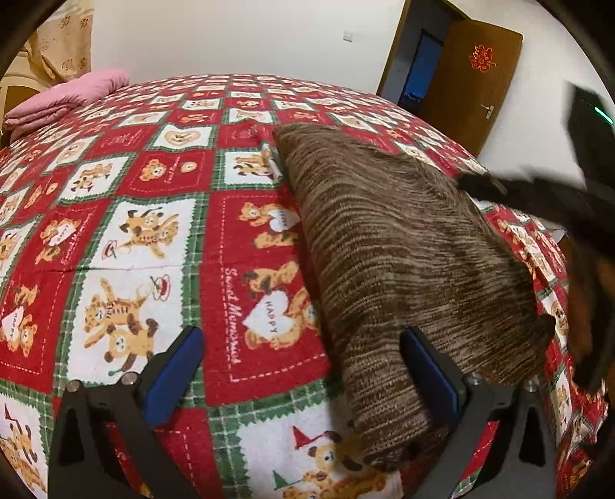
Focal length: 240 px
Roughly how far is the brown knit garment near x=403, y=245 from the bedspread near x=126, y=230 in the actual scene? Approximately 0.180 m
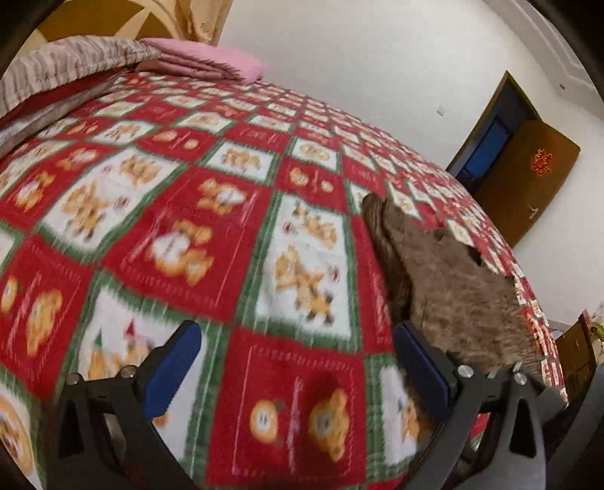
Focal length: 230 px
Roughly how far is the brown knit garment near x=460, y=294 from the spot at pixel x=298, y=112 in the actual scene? Approximately 0.590 m
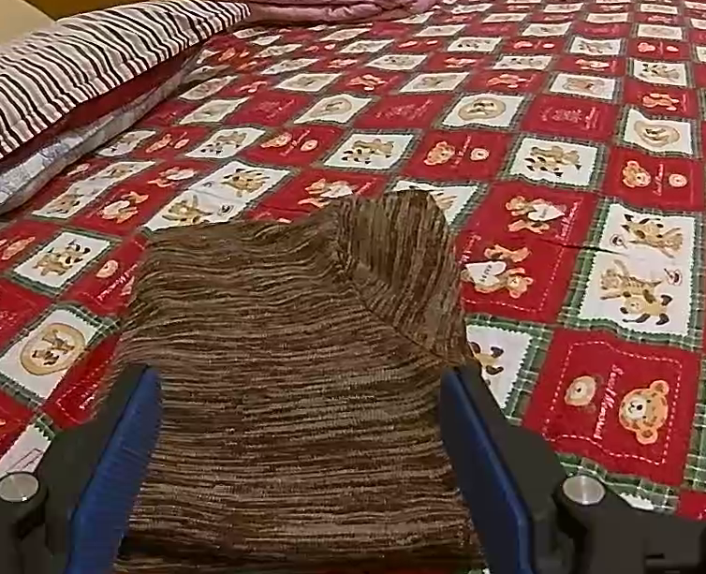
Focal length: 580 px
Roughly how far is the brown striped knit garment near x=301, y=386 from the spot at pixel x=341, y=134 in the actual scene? Approximately 0.383 m
